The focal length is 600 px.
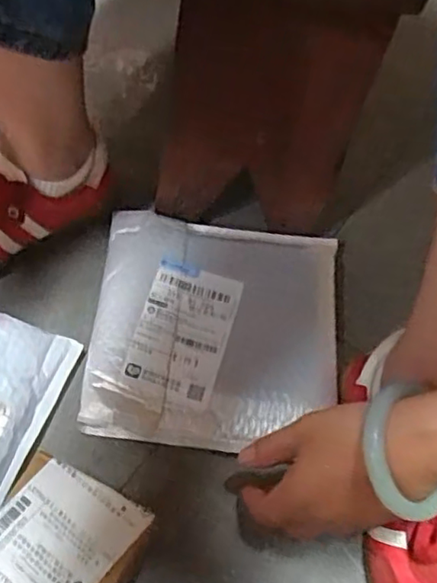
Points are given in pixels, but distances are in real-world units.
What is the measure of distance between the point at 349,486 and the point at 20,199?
348 mm

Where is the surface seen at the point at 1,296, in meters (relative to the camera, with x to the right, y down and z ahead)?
(-0.199, 0.006, 0.537)

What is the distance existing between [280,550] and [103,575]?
17.0 centimetres

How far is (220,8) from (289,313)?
237mm

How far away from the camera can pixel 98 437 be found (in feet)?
1.54

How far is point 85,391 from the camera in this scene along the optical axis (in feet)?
1.56

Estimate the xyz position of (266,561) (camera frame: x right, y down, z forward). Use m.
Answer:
(0.037, 0.209, 0.448)

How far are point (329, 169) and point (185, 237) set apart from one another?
0.13 meters

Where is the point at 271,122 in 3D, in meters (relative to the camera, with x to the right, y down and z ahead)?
(0.038, -0.133, 0.552)

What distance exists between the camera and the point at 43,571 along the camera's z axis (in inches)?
13.05

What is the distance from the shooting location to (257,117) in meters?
0.55

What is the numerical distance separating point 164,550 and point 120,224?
11.94 inches

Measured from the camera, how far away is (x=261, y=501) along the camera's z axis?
1.341ft

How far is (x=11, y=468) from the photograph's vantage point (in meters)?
0.42

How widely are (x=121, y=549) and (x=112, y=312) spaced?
0.727ft

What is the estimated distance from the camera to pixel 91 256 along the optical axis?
57.9 cm

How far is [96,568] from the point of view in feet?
1.11

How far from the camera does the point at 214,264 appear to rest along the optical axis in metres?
0.57
